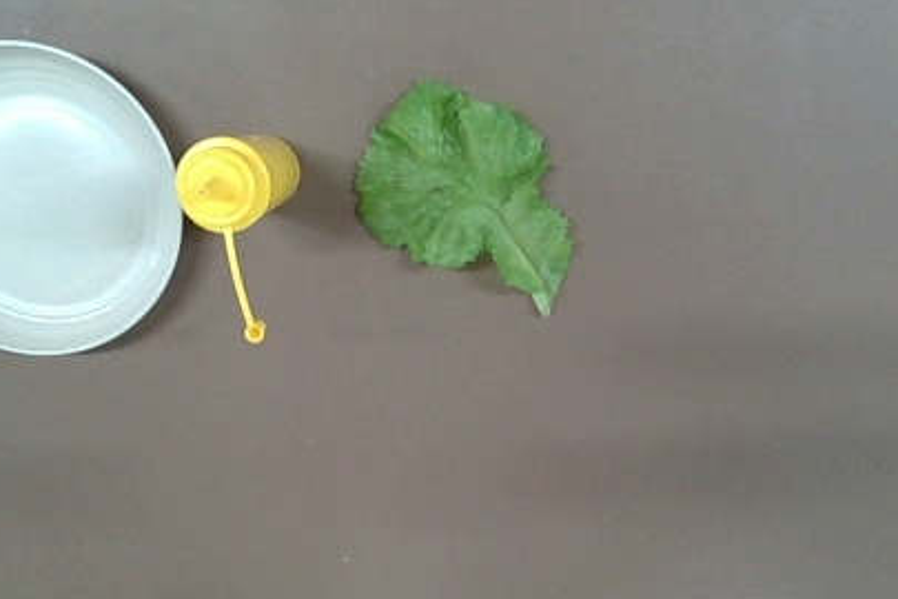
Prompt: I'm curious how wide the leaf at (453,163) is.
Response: 14.2cm

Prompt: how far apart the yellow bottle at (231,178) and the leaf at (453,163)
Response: 18.1cm

